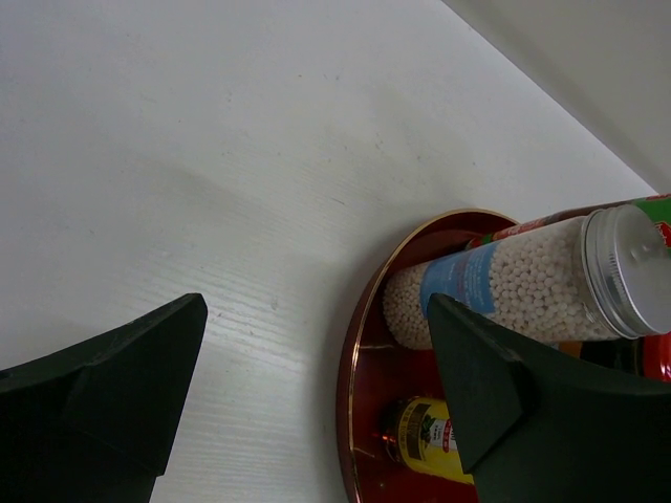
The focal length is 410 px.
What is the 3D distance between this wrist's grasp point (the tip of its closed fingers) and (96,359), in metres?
0.078

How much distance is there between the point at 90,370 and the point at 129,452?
2.8cm

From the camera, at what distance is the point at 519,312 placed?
0.196 metres

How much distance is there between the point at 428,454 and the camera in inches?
8.88

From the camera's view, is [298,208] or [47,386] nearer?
[47,386]

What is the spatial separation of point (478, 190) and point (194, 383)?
297 mm

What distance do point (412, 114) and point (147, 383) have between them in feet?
1.030

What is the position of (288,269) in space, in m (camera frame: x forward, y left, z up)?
(0.254, 0.024, -0.008)

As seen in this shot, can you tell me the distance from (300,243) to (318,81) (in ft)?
0.419

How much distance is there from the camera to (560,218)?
0.835ft

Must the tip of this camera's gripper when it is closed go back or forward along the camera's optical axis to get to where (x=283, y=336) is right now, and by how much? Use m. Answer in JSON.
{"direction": "forward", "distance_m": 0.093}

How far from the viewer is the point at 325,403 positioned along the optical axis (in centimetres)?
24.7

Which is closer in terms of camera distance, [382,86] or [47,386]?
[47,386]

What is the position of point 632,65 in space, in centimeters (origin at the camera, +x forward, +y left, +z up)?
(47.3, -35.6, 22.4)

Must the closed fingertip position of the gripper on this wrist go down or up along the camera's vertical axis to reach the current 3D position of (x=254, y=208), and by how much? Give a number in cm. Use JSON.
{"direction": "up", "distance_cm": 4.7}

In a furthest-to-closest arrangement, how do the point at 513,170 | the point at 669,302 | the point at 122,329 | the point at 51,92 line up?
the point at 513,170 > the point at 51,92 > the point at 669,302 > the point at 122,329

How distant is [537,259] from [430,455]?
0.121m

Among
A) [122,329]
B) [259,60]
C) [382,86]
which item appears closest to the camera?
[122,329]

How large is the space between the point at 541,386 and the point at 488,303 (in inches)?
5.69

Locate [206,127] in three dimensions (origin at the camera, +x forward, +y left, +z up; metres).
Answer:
(0.244, 0.073, 0.078)

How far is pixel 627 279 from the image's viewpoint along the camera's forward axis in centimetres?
16.2

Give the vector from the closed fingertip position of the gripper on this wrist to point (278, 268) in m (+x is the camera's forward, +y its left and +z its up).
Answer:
(0.101, 0.025, 0.010)

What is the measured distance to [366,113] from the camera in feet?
1.051

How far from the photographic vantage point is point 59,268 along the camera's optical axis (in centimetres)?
18.9

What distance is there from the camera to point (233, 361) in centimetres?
22.3

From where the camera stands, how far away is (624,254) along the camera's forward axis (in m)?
0.165

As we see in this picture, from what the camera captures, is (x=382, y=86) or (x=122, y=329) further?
(x=382, y=86)
